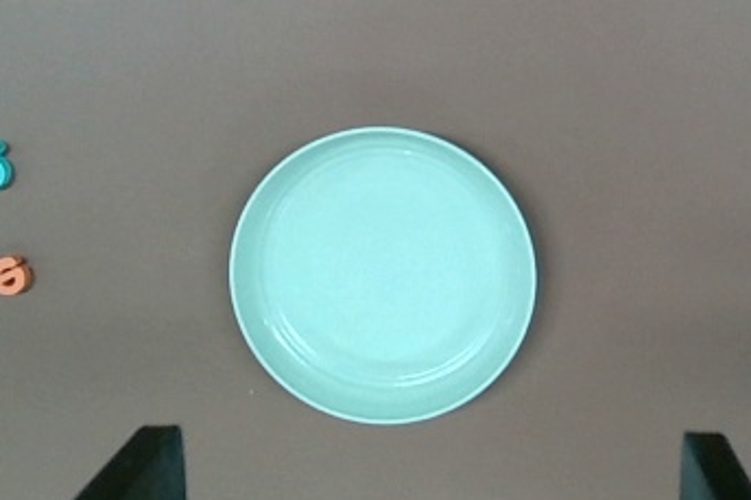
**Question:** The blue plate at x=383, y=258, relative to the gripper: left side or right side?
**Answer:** left

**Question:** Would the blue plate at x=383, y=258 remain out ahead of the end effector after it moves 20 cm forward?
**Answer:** Yes.

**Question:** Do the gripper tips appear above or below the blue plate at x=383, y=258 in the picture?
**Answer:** Below.

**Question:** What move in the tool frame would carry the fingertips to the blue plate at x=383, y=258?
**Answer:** Left by 6.1 cm, down by 6.4 cm and forward by 39.7 cm.

